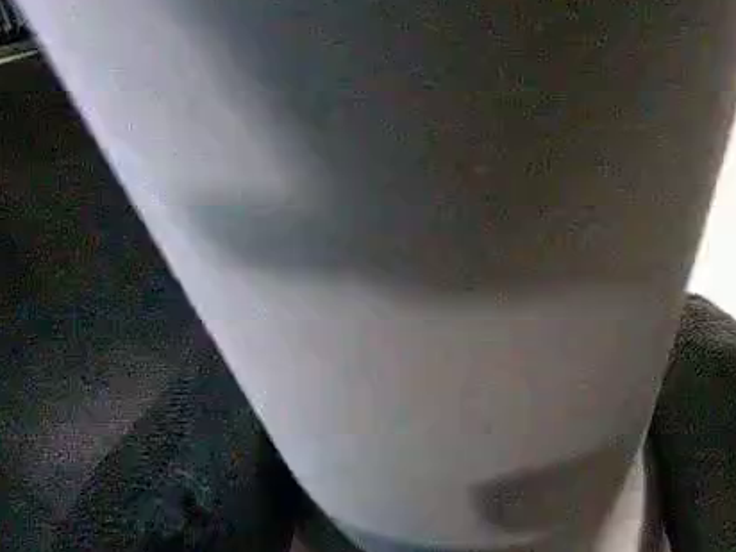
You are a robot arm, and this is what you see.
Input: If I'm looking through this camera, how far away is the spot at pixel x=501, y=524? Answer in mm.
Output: ~71 millimeters
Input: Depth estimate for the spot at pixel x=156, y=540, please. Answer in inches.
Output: ~2.5 inches
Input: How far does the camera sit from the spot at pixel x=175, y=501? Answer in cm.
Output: ~6.7 centimeters
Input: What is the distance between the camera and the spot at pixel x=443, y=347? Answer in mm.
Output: ~54 millimeters
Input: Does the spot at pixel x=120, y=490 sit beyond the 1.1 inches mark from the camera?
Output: Yep
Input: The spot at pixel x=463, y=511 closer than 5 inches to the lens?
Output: Yep
